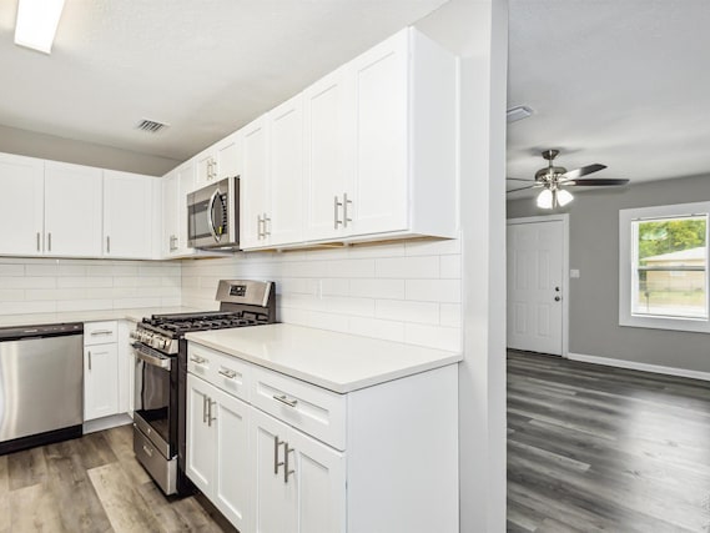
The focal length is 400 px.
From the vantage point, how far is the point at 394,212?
158 cm

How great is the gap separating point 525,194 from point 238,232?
4.58 m

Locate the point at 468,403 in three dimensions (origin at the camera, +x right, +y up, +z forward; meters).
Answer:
(0.47, -0.57, 1.65)

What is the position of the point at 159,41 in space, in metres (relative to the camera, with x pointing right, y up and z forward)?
(-1.02, 1.18, 2.16)

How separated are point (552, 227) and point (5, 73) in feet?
19.5

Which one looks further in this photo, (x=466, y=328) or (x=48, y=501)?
(x=48, y=501)

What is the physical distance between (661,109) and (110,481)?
4.46 meters

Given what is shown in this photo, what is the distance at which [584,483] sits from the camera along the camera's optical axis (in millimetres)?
2300

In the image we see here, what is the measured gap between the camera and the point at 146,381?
2.65m

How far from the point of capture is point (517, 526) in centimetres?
194

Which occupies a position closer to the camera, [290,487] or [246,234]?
[290,487]

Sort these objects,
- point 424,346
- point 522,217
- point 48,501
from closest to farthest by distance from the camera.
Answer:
1. point 424,346
2. point 48,501
3. point 522,217

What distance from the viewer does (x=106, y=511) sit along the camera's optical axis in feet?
7.12

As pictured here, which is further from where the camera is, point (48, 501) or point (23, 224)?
point (23, 224)

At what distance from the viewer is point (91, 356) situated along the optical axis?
3176 mm

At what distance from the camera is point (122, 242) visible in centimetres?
363

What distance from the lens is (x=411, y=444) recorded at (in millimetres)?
1470

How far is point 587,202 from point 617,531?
4.52 meters

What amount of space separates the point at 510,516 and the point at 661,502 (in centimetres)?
87

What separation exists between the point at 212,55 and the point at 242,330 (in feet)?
5.17

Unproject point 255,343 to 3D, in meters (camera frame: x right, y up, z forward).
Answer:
(-0.49, -0.38, 2.01)

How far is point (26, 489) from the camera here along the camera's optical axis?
240 centimetres

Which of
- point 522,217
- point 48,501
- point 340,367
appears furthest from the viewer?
point 522,217
